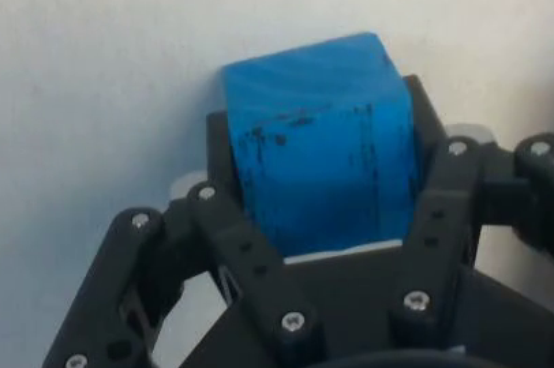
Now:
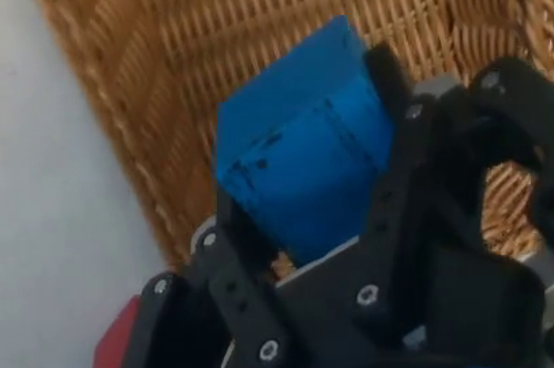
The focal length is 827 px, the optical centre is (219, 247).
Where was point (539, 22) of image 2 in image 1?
out of view
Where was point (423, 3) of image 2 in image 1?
out of view
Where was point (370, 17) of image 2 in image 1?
out of view
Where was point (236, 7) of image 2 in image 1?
out of view
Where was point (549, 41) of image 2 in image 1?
out of view
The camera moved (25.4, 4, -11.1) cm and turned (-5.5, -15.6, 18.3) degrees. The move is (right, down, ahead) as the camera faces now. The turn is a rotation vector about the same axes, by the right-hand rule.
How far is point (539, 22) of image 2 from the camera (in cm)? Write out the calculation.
In image 1: out of view, so can't triangulate
Estimated depth ~ 33.5 cm
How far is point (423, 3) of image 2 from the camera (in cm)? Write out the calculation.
In image 1: out of view, so can't triangulate
Estimated depth ~ 37.5 cm
